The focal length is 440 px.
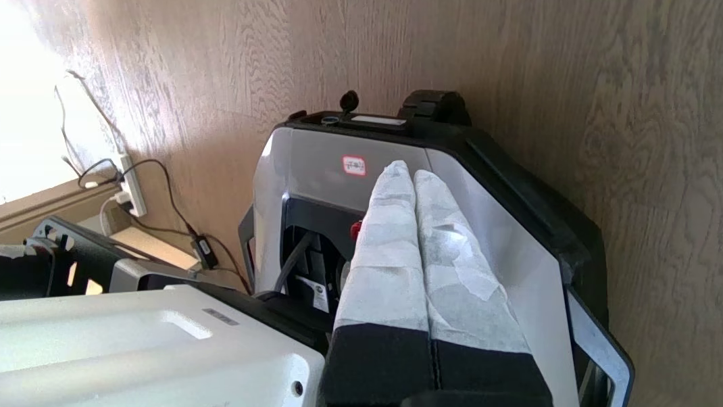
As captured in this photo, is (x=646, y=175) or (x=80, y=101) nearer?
(x=646, y=175)

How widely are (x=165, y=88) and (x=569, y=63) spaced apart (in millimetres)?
933

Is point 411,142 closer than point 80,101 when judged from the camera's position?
Yes

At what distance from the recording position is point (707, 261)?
53.2 cm

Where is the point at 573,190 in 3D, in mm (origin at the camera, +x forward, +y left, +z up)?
(598, -295, 19)

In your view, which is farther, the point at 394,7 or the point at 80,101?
the point at 80,101

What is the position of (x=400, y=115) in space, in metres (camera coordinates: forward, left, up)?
(0.571, -0.051, 0.115)

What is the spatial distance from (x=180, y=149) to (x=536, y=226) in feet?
3.29

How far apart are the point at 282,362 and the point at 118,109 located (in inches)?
48.37

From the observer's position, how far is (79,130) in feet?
4.93

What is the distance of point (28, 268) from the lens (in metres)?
0.49

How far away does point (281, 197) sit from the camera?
0.59 meters

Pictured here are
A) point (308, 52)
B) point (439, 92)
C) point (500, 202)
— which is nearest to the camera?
point (500, 202)

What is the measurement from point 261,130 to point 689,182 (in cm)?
75.5

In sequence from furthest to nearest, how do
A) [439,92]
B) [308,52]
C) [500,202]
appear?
1. [308,52]
2. [439,92]
3. [500,202]

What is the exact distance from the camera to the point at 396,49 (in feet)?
2.21

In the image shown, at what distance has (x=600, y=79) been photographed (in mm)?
527

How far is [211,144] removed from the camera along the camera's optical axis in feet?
3.50

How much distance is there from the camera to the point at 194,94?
1.03m

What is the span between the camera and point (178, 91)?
1061 mm

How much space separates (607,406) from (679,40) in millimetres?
403

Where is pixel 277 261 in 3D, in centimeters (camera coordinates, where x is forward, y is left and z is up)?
(64.9, 12.5, -8.6)

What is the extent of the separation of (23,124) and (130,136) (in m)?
0.89
